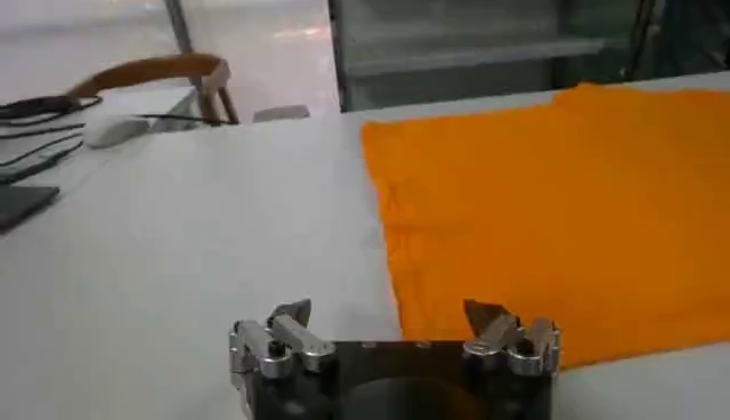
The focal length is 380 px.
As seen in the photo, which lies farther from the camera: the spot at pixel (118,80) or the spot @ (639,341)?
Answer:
the spot at pixel (118,80)
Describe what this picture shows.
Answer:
A two-fingered gripper is held over a white table with an orange cloth lying on the right, cables and a wooden chair at the upper left, and a glass-like partition behind.
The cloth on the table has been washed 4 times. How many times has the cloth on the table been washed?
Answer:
The cloth has been washed 4 times.
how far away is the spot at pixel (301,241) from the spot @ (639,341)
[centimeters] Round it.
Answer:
approximately 26 cm
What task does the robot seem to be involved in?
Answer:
It seems to be handling or folding a piece of cloth on a table.
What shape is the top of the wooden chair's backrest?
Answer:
The top of the chair's backrest is curved.
